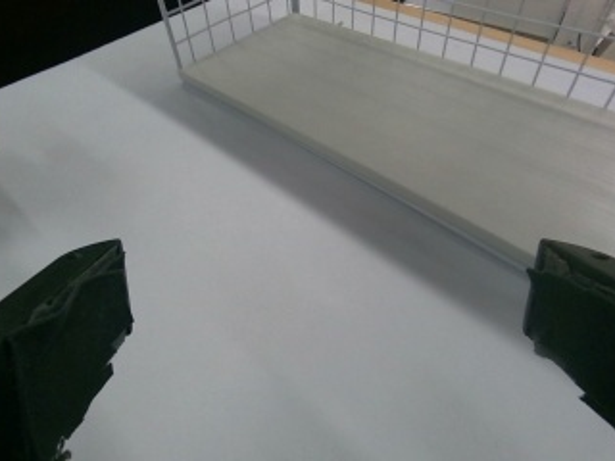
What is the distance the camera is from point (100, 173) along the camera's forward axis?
1.029ft

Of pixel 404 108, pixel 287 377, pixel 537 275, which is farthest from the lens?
pixel 404 108

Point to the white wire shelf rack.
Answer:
(462, 125)

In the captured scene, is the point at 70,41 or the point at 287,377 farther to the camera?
the point at 70,41

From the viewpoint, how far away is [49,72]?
1.402 feet

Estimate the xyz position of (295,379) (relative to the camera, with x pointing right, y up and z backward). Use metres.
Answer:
(-0.006, -0.072, -0.201)

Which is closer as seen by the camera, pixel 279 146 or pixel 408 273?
pixel 408 273

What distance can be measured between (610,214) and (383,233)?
0.12 m

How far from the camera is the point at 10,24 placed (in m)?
1.00

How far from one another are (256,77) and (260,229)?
163 millimetres

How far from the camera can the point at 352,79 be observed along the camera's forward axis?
345 millimetres

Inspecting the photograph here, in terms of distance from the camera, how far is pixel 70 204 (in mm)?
294

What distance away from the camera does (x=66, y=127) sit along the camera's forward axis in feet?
1.17

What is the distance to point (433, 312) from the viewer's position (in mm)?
219

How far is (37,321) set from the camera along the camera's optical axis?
0.06 meters

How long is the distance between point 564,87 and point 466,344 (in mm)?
238

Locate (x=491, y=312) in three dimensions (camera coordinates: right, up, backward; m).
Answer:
(0.093, -0.042, -0.217)

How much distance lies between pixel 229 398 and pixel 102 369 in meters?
0.13
